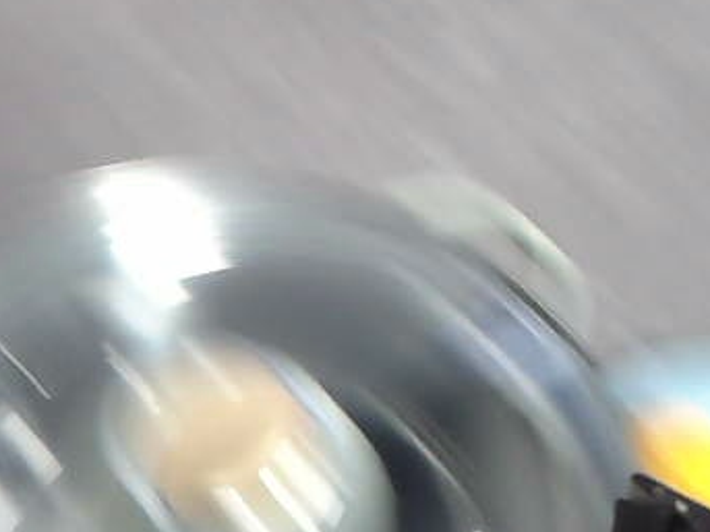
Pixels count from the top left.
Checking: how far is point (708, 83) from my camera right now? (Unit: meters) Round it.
0.55 m
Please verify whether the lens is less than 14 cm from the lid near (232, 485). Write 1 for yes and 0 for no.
0
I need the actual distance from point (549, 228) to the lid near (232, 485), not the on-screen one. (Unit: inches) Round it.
11 in
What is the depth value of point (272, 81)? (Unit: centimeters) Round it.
52 cm
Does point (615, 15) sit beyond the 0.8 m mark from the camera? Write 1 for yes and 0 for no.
0
